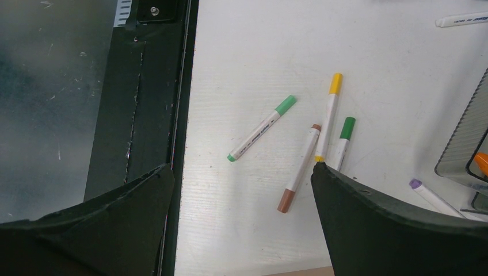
how far ahead of the gripper tips is the green marker @ <280, 110> along its axis
Reply in plain English.
=> About 16.7 cm along the axis.
Is the tool tip left of the green marker @ <280, 110>?
=> Yep
